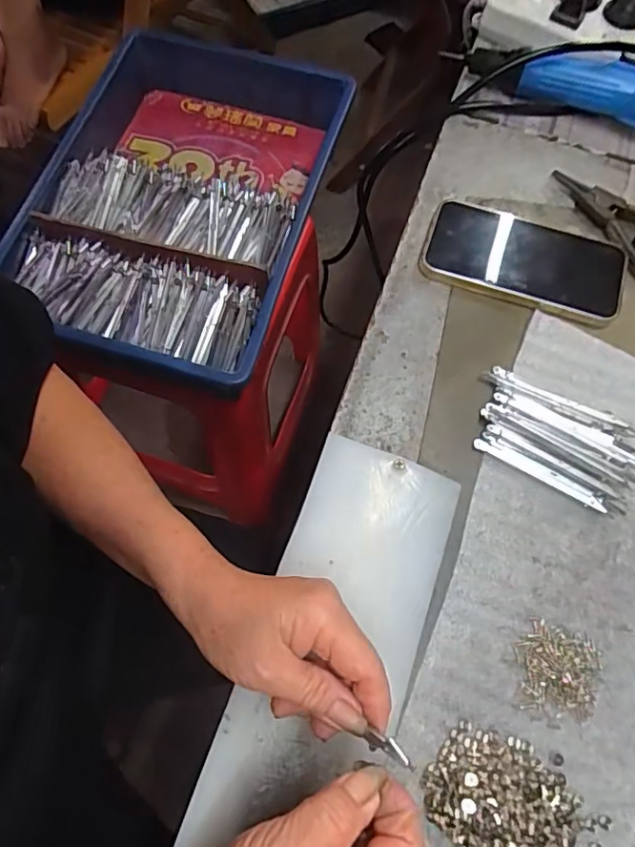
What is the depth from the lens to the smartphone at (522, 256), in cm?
42.1
